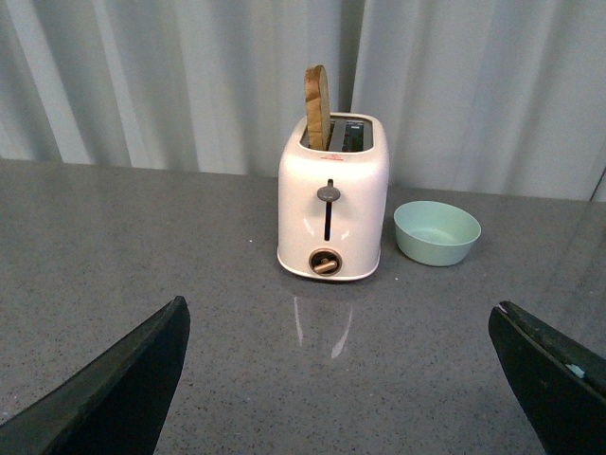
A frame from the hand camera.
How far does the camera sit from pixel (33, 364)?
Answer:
0.370 m
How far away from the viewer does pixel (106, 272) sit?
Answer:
0.496 m
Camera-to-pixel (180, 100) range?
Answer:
0.712 m
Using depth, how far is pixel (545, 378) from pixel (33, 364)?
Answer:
0.442 m
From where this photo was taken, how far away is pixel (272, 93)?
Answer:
0.678 m
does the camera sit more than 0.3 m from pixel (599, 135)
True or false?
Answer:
True
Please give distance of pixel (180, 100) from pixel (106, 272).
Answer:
0.372 m
